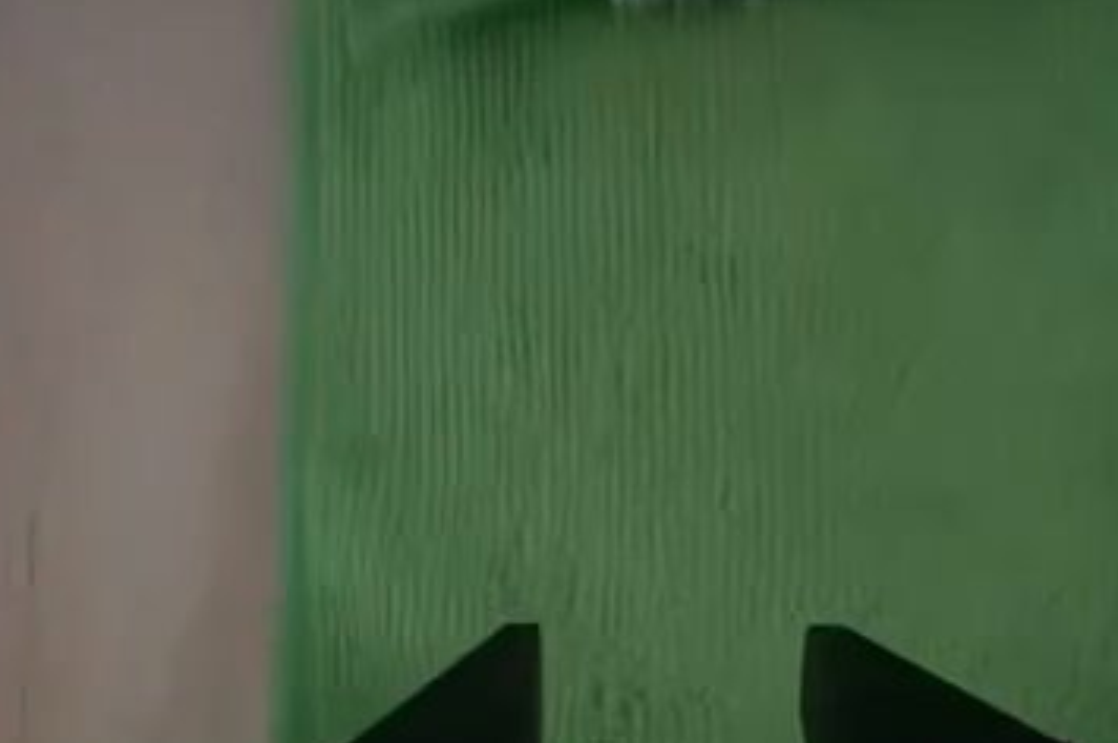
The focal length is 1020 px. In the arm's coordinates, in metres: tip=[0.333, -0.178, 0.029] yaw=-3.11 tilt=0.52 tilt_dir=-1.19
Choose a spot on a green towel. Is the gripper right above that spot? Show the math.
Green towel: pixel (864, 297)
Spot straight below the gripper: (721, 674)
Offset right in the picture ≈ 0.022 m
Offset up in the picture ≈ 0.053 m
Picture right, in the arm's axes = (cos(yaw), sin(yaw)) = (cos(-3.11), sin(-3.11)) = (-1.000, -0.032)
Picture up, in the arm's axes = (-sin(yaw), cos(yaw)) = (0.032, -1.000)
Move = offset right × picture right + offset up × picture up = 0.022 × (-1.000, -0.032) + 0.053 × (0.032, -1.000) = (-0.020, -0.054) m
Goal = tip + move = (0.333, -0.178) + (-0.020, -0.054) = (0.313, -0.232) m
Length of the move = √((-0.020)² + (-0.054)²) = 0.058 m
Lined up (within 0.02 m)? 0.058 ≥ 0.02, so no
